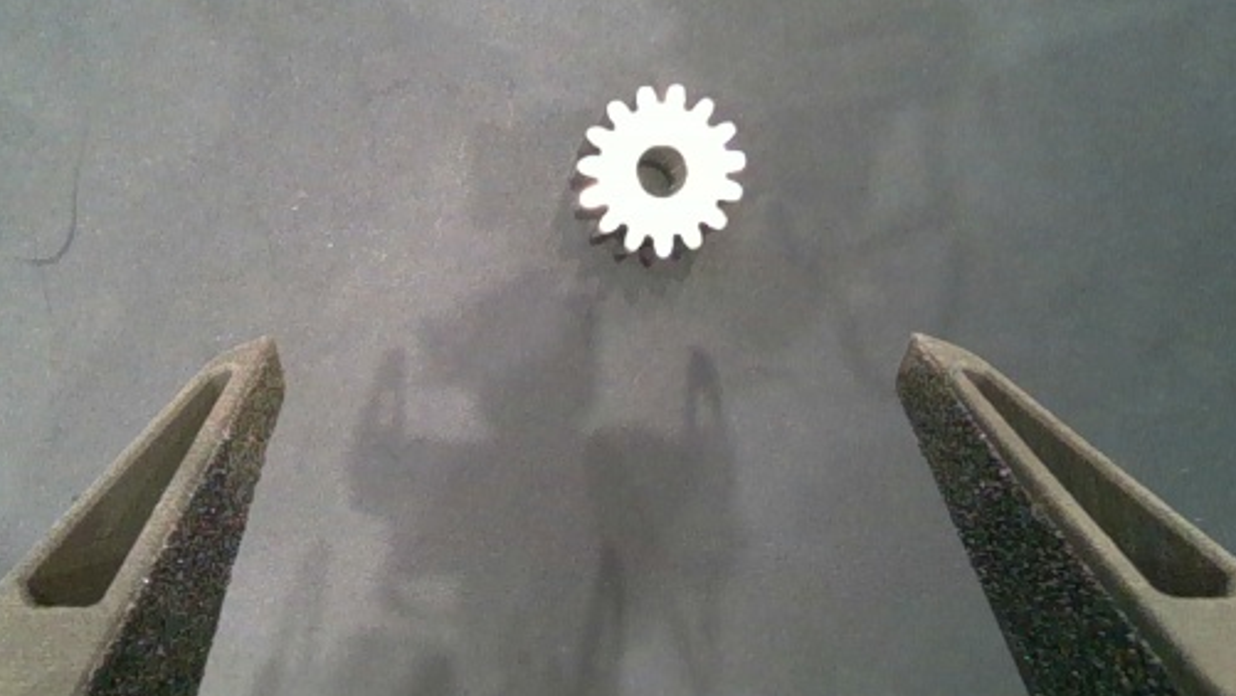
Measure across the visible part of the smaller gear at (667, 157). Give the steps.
Actual size: about 4.5 cm
Endpoints: (625, 231), (702, 99)
Size in pixels = sqrt((702 - 625)^2 + (231 - 99)^2) = 153 px
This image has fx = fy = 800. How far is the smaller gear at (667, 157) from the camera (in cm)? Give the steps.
Distance from the camera = focal length * actual size / size in pixels = 800 * 4.5 / 153 = 23.5 cm
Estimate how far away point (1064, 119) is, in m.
0.267
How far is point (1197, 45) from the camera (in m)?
0.265
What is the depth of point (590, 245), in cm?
27.1
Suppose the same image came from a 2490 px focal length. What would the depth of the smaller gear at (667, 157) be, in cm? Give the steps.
Distance from the camera = focal length * actual size / size in pixels = 2490 * 4.5 / 153 = 73.2 cm
